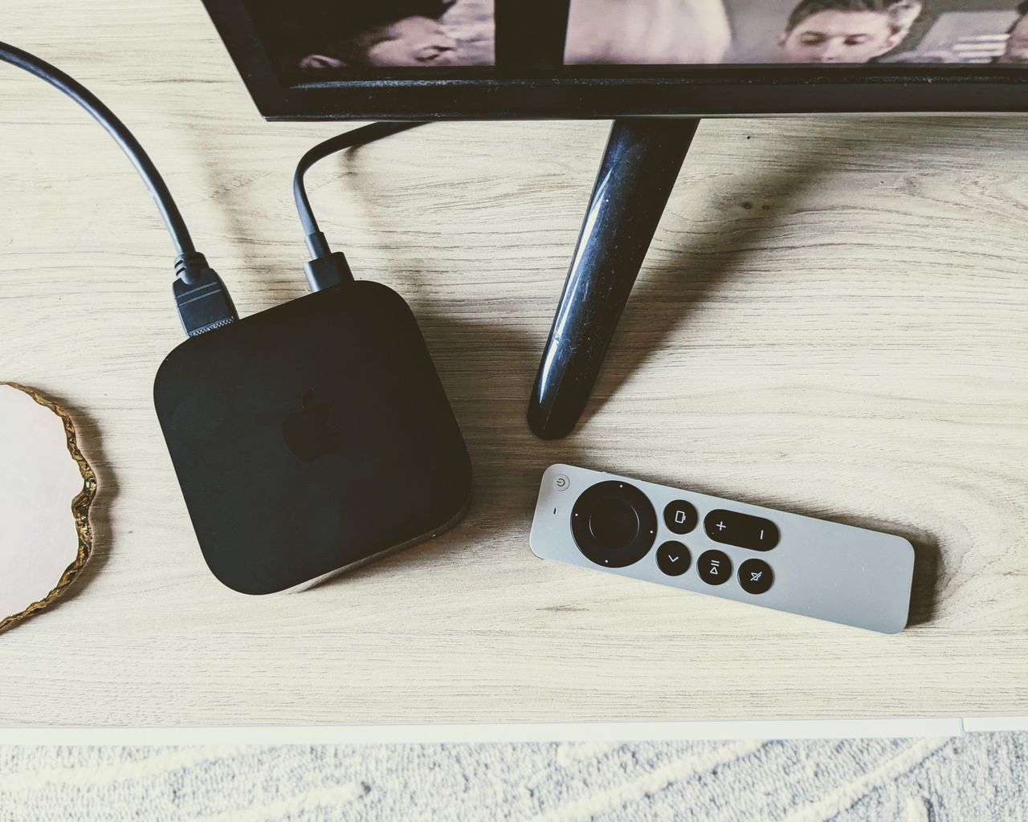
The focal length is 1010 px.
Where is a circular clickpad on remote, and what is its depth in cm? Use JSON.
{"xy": [613, 524], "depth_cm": 36.3}
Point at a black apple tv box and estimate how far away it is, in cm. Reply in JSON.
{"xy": [311, 437], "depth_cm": 33.2}
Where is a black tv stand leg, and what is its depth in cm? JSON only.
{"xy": [605, 265], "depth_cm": 34.8}
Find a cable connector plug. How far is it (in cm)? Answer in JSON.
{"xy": [201, 296], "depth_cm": 35.1}
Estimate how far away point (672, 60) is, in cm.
27.5
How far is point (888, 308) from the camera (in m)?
0.366
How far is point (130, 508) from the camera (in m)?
0.365
